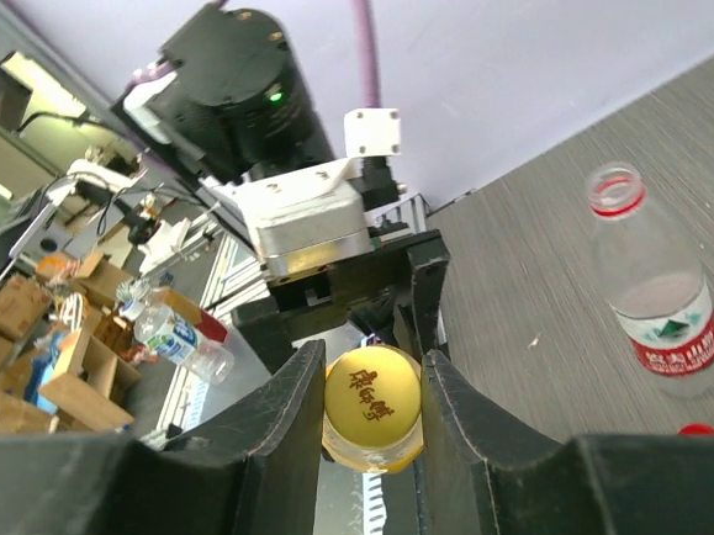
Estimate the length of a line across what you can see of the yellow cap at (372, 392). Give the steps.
Physical size ~ 2.9 cm
Endpoints: (372, 347), (372, 448)
Apparent size = 448 - 347 = 101 px
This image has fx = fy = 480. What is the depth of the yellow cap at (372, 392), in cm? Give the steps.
Depth = focal length * physical size / apparent size = 480 * 2.9 / 101 = 13.8 cm
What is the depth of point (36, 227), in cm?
59.1
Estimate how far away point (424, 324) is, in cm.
27.3
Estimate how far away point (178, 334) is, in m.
0.763
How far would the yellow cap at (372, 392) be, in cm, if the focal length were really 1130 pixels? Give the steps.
Depth = focal length * physical size / apparent size = 1130 * 2.9 / 101 = 32.4 cm
